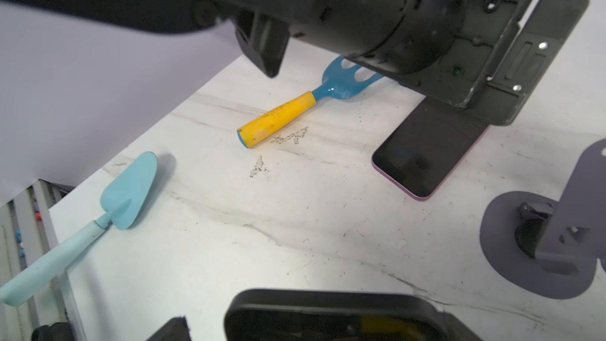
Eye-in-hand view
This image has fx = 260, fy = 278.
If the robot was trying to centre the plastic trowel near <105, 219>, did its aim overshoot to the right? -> Yes
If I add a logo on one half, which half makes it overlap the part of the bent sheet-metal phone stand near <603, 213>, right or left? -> Right
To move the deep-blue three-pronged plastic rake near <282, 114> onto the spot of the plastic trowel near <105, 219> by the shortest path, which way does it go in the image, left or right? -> Left
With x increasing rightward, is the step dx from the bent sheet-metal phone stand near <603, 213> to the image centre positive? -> No
